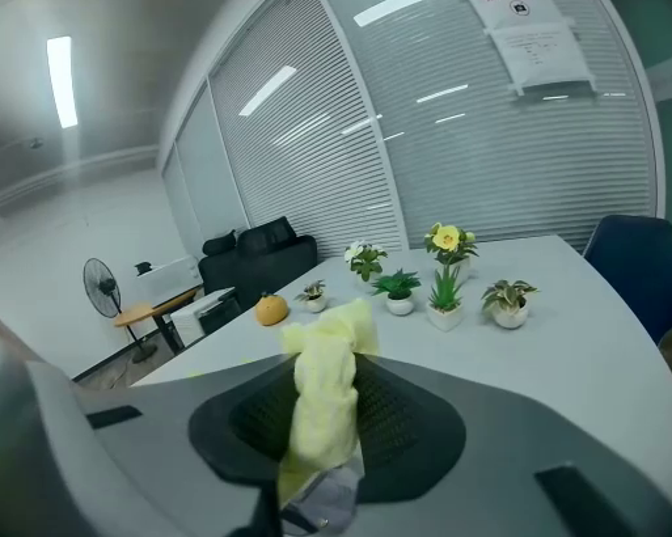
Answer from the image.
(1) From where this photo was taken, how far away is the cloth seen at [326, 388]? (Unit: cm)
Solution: 8.4 cm.
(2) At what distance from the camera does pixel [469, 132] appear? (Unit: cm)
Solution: 53.3 cm.
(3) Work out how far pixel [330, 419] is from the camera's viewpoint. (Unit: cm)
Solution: 8.4 cm.
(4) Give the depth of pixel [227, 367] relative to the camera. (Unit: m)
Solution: 0.395 m.
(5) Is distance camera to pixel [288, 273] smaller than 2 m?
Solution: Yes.
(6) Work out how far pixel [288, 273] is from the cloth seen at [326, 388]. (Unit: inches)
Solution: 38.7 in.
